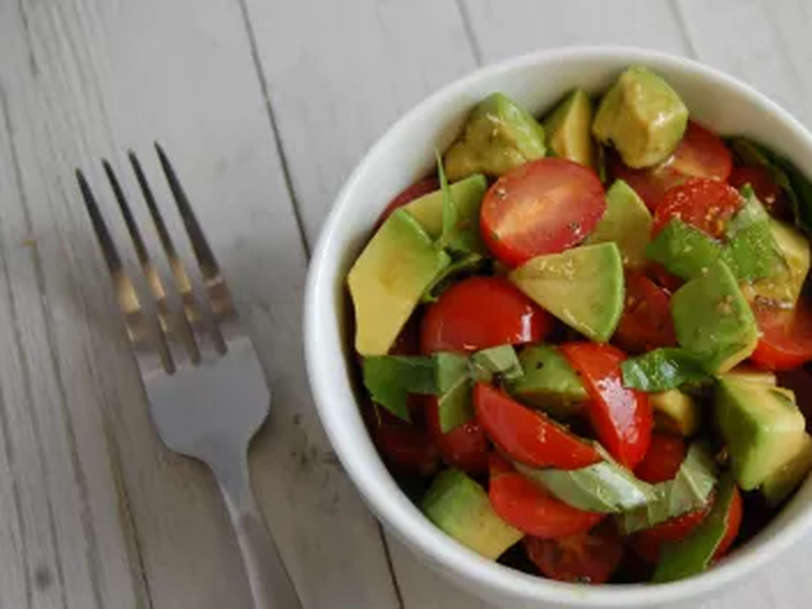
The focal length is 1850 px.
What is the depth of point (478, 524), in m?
0.367
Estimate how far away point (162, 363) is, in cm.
42.7
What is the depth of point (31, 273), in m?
0.449
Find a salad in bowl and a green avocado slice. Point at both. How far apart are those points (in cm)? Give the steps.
Salad in bowl: at (600, 333), depth ≈ 36.3 cm
Green avocado slice: at (577, 287), depth ≈ 36.5 cm
Difference across the image ≈ 1.0 cm
Depth difference = 36.5 - 36.3 = 0.2 cm
Distance = √(difference across the image² + depth difference²) = √(1.0² + 0.2²) = 1.0 cm
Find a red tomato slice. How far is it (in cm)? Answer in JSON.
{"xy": [483, 317], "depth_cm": 36.9}
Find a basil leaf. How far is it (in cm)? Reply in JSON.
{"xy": [806, 217], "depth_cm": 39.9}
